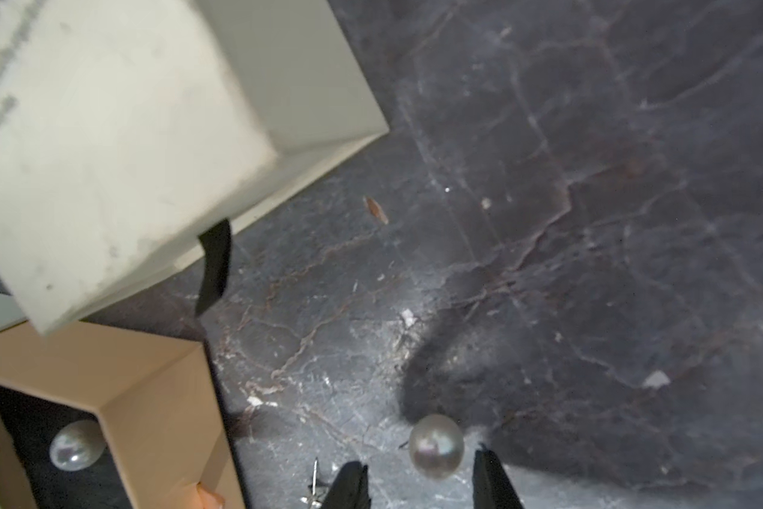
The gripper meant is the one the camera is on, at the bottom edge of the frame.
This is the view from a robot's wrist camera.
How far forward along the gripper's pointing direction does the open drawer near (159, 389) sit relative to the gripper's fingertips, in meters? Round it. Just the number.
0.02
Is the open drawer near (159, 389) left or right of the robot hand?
left
